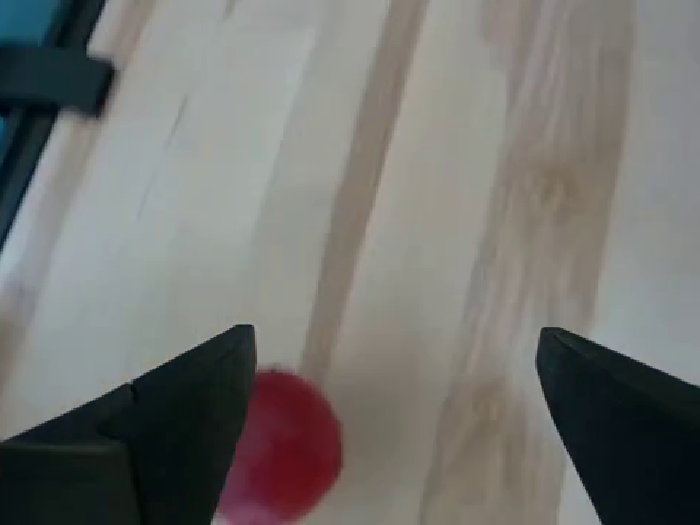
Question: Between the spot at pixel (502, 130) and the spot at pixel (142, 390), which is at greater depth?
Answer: The spot at pixel (502, 130).

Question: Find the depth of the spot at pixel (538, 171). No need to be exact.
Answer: Approx. 19 cm.

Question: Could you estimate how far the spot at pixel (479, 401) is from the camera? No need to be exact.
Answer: Approx. 17 cm.

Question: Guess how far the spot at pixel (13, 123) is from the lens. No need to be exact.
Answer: Approx. 20 cm.

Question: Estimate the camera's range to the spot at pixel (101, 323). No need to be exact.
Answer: Approx. 18 cm.

